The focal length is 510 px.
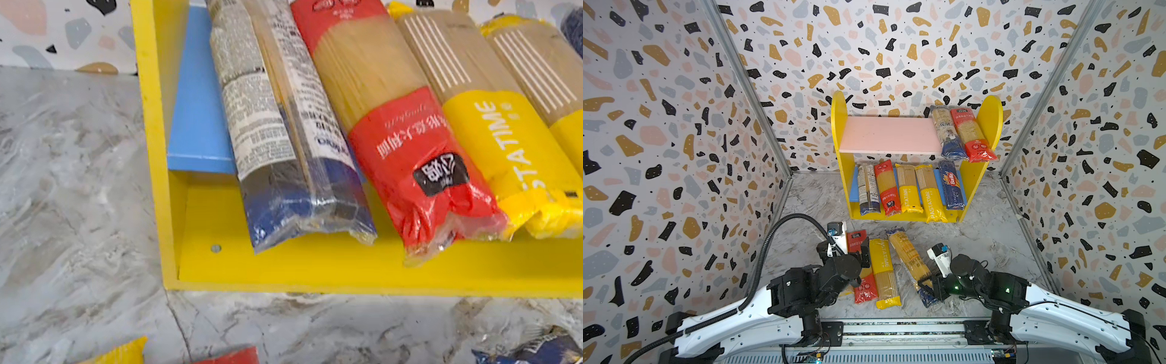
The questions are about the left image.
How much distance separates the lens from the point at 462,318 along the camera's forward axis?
1.505ft

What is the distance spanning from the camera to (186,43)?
452 millimetres

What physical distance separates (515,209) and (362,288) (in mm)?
181

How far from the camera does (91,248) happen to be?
472 mm

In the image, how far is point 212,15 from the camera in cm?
44.3

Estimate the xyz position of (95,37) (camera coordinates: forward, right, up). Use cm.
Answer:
(65.8, -23.6, 15.9)

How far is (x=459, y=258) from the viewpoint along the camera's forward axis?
0.498m

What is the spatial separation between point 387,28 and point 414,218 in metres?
0.181

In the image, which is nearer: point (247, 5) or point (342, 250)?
point (247, 5)

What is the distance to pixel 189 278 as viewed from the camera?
446mm

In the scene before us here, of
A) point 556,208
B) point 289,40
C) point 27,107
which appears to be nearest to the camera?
point 556,208

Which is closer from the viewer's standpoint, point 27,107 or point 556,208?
point 556,208

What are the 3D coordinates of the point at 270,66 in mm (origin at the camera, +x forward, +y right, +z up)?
(381, -14, 76)

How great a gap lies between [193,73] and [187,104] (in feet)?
0.128

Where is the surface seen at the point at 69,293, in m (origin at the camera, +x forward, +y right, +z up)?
(0.436, -0.186, -0.090)

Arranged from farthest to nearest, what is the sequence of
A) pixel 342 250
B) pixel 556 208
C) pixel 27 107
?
pixel 27 107 → pixel 342 250 → pixel 556 208

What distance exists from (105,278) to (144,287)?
0.036m

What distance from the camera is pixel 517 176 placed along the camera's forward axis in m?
0.331

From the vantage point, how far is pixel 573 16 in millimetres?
539

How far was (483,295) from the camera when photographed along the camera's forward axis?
48.0 cm

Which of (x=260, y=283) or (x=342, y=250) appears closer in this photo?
(x=260, y=283)

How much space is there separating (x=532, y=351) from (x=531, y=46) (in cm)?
32.4

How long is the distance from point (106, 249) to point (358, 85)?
26.4 centimetres
